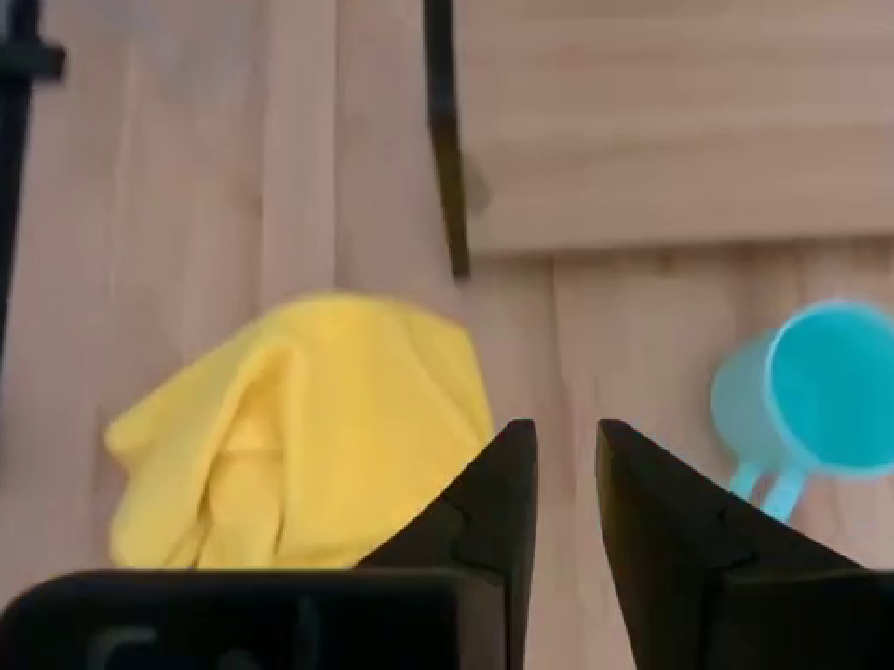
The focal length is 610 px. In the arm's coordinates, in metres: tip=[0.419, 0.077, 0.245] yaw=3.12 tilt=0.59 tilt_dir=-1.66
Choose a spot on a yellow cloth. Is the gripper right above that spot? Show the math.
Yellow cloth: pixel (304, 438)
Spot straight below the gripper: (513, 469)
Gap right in the picture ≈ -0.110 m
Gap up in the picture ≈ 0.014 m
Picture right, in the arm's axes = (cos(yaw), sin(yaw)) = (cos(3.12), sin(3.12)) = (-1.000, 0.022)
Picture up, in the arm's axes = (-sin(yaw), cos(yaw)) = (-0.022, -1.000)
Move = gap right × picture right + gap up × picture up = -0.110 × (-1.000, 0.022) + 0.014 × (-0.022, -1.000) = (0.110, -0.016) m
New position = tip + move = (0.419, 0.077) + (0.110, -0.016) = (0.529, 0.061) m
Distance to move = √(0.110² + (-0.016)²) = 0.111 m
Lined up (within 0.02 m)? 0.111 ≥ 0.02, so no
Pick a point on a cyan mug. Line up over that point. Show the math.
Cyan mug: pixel (822, 389)
Spot straight below the gripper: (513, 469)
Gap right in the picture ≈ 0.193 m
Gap up in the picture ≈ 0.049 m
Picture right, in the arm's axes = (cos(yaw), sin(yaw)) = (cos(3.12), sin(3.12)) = (-1.000, 0.022)
Picture up, in the arm's axes = (-sin(yaw), cos(yaw)) = (-0.022, -1.000)
Move = gap right × picture right + gap up × picture up = 0.193 × (-1.000, 0.022) + 0.049 × (-0.022, -1.000) = (-0.194, -0.045) m
New position = tip + move = (0.419, 0.077) + (-0.194, -0.045) = (0.225, 0.032) m
Distance to move = √((-0.194)² + (-0.045)²) = 0.199 m
Lined up already (within 0.02 m)? 0.199 ≥ 0.02, so no
